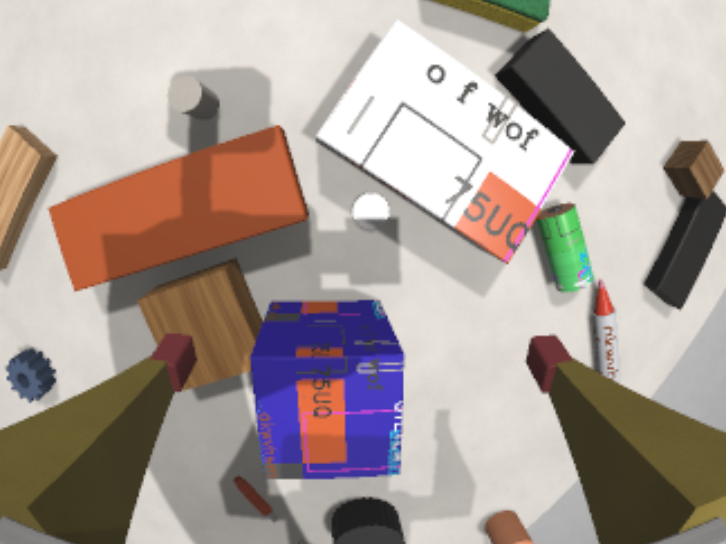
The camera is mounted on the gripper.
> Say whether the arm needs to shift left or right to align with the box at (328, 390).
left
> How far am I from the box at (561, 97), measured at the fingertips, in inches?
7.5 inches
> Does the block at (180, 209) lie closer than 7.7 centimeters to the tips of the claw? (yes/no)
no
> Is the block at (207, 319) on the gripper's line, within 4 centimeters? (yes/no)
no
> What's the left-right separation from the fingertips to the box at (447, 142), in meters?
0.041 meters right
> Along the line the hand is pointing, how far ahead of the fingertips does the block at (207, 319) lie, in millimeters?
89 millimeters
